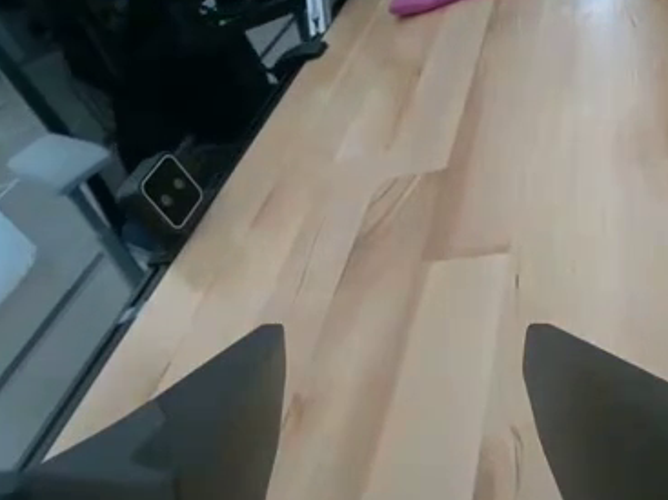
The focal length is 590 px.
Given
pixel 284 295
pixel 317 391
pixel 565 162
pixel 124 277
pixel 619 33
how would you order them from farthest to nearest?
pixel 124 277, pixel 619 33, pixel 284 295, pixel 565 162, pixel 317 391

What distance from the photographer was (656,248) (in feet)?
0.79

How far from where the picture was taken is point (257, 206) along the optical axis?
16.73 inches

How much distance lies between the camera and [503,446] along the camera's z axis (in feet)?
0.69

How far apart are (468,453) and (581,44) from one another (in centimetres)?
29.8

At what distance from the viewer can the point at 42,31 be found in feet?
2.40

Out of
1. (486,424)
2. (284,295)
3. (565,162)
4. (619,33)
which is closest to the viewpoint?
(486,424)

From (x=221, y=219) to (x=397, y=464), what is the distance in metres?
0.26

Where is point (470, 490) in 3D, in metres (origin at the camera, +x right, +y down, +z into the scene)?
(0.048, 0.084, 0.204)

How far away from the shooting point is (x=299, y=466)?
24.4cm

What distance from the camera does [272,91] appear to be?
586mm

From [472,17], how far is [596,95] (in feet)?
0.65

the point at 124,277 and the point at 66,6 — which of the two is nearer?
the point at 124,277

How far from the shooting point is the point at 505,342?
0.24 metres

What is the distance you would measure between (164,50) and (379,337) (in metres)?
0.67

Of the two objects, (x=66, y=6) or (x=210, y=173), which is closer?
(x=210, y=173)

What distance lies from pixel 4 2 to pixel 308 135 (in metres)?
0.48

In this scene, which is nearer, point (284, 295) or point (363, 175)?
point (284, 295)

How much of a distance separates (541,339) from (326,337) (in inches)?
7.86

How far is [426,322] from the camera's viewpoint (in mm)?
269

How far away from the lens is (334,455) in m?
0.24

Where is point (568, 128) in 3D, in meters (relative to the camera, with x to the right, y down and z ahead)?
(0.132, -0.069, 0.325)

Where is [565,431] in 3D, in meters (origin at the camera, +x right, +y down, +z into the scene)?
(0.036, 0.028, 0.089)
